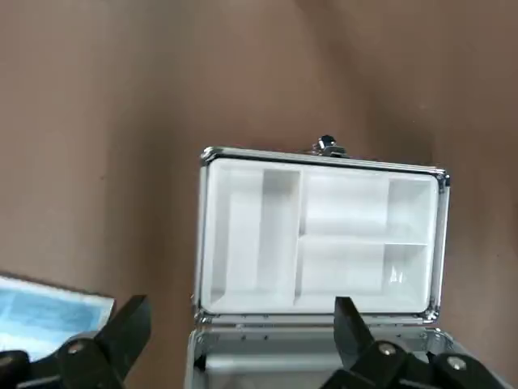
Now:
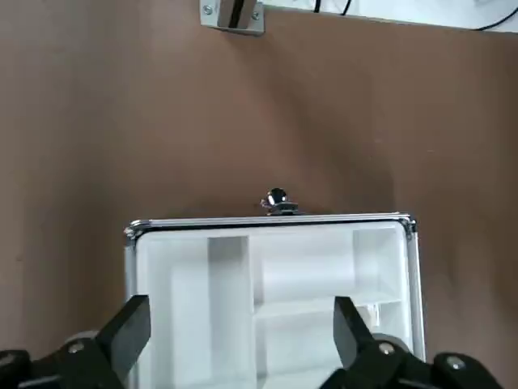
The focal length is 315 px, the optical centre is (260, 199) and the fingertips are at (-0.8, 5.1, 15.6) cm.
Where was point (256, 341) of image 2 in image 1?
[297, 263]
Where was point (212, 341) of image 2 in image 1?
[259, 257]
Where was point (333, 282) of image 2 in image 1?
[367, 222]
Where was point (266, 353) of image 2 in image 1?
[302, 274]
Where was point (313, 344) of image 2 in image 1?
[343, 274]
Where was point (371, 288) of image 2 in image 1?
[400, 231]
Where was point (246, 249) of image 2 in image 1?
[297, 183]
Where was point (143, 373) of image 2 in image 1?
[206, 275]
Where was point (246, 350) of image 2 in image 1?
[287, 269]
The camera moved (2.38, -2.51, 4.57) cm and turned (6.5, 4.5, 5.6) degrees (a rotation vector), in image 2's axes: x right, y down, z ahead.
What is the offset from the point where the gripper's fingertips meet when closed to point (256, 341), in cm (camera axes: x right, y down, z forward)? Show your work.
In image 1: (297, 263)
Lens distortion: small
With the camera's turn undone = (297, 263) rotated by (-6.5, -4.5, -5.6) degrees = (281, 298)
Parallax in y = 298 − 341 = -43 px
Pixels from centre = 298 − 199 = 99 px
Depth = (focal length × move down − pixels from centre × move ahead) / parallax = (315 × (-2.51) − 99 × 4.57) / (-43) = (-790.65 − 452.43) / (-43) = -1243.08 / (-43) = 28.9 cm
Right of the camera = (x − centre x) × depth / focal length = (256 − 260) × 28.9 / 315 = -0.4 cm
Down from the camera = (y − centre y) × depth / focal length = (341 − 199) × 28.9 / 315 = 13.0 cm
From the fingertips = (right, down, depth) − fingertips = (-0.4, 13.0, 28.9) − (-0.8, 5.1, 15.6) = (0.4, 7.9, 13.3) cm
If I closed now, would that point be between the fingertips? no
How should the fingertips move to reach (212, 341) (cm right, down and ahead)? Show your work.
In image 1: (259, 257)
Lens distortion: small
With the camera's turn undone = (259, 257) rotated by (-6.5, -4.5, -5.6) degrees = (241, 296)
Parallax in y = 296 − 341 = -45 px
Pixels from centre = 296 − 199 = 97 px
Depth = (focal length × move down − pixels from centre × move ahead) / parallax = (315 × (-2.51) − 97 × 4.57) / (-45) = (-790.65 − 443.29) / (-45) = -1233.94 / (-45) = 27.4 cm
Right of the camera = (x − centre x) × depth / focal length = (212 − 260) × 27.4 / 315 = -4.2 cm
Down from the camera = (y − centre y) × depth / focal length = (341 − 199) × 27.4 / 315 = 12.4 cm
From the fingertips = (right, down, depth) − fingertips = (-4.2, 12.4, 27.4) − (-0.8, 5.1, 15.6) = (-3.4, 7.3, 11.8) cm
If I closed now, would that point be between the fingertips? no
